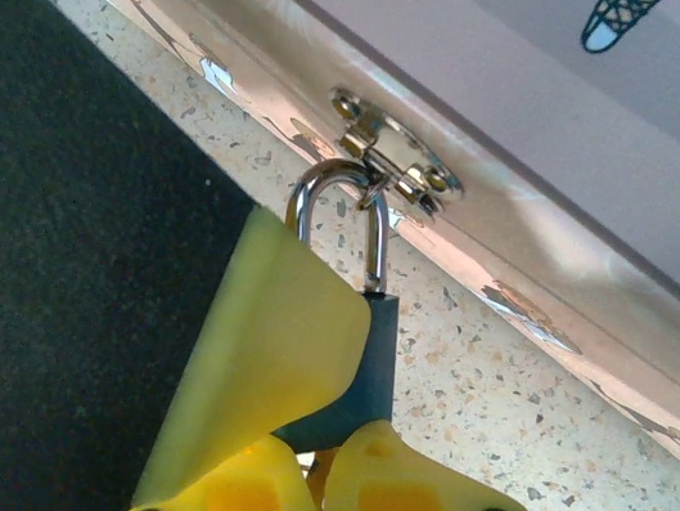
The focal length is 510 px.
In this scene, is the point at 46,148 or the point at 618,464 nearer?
the point at 46,148

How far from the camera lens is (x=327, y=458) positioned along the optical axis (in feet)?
0.26

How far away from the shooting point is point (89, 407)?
0.04 meters

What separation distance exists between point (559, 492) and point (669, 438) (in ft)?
0.10

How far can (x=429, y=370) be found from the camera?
0.14 meters

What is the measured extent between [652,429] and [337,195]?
106mm

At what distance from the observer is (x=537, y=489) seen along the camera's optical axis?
0.14 metres

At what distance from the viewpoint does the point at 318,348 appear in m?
0.07

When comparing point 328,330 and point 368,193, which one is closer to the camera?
point 328,330

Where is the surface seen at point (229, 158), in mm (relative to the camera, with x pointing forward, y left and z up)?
(149, 33, 29)

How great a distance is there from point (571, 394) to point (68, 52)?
14.9cm

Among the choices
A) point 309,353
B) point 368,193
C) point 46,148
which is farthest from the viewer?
point 368,193

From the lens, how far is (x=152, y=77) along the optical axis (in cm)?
15.0

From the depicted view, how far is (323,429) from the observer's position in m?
0.09

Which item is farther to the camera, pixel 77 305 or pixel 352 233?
pixel 352 233

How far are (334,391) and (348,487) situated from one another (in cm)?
1.7

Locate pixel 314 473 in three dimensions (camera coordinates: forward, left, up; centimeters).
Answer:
(7.6, 0.4, -3.3)

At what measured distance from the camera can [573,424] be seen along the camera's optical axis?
0.14 metres

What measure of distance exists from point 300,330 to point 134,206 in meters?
0.03

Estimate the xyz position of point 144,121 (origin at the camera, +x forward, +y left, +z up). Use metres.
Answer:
(0.039, 0.016, 0.011)

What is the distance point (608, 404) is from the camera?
145 millimetres

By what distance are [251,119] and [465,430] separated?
110 mm

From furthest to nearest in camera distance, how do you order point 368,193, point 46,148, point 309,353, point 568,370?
point 568,370 > point 368,193 > point 309,353 > point 46,148
